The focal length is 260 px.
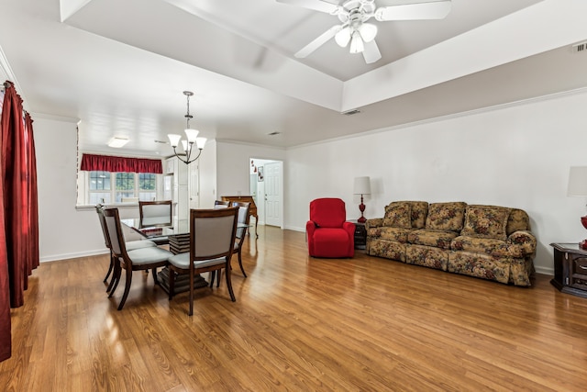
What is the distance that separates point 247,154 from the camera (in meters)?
6.60

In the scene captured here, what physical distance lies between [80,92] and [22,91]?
0.70 meters

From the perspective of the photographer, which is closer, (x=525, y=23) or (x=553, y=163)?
(x=525, y=23)

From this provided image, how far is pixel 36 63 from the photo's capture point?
2551 mm

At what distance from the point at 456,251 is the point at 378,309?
5.84ft

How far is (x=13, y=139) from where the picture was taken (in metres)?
2.57

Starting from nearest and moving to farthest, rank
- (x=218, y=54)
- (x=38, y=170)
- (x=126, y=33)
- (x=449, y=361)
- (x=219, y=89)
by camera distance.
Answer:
(x=449, y=361) < (x=126, y=33) < (x=218, y=54) < (x=219, y=89) < (x=38, y=170)

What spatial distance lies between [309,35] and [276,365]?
9.31 ft

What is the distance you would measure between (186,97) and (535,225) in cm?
510

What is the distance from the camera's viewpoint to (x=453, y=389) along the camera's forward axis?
147 centimetres

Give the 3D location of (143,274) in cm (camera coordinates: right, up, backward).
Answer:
(-203, -107, -348)

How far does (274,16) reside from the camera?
2.28 metres

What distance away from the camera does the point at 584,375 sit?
158 cm

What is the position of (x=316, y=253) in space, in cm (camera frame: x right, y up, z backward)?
(39, -97, -429)

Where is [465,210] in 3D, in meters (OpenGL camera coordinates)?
(2.68, -0.23, -4.00)

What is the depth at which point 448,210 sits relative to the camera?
4.09 m

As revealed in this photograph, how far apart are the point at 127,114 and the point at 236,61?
2.56 meters

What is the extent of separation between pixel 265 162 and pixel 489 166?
6048 mm

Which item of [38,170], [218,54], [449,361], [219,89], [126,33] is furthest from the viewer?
[38,170]

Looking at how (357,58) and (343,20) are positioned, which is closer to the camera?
(343,20)

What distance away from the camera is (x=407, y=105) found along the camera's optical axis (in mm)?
3705

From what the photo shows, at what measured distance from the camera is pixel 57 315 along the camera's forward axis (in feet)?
7.65
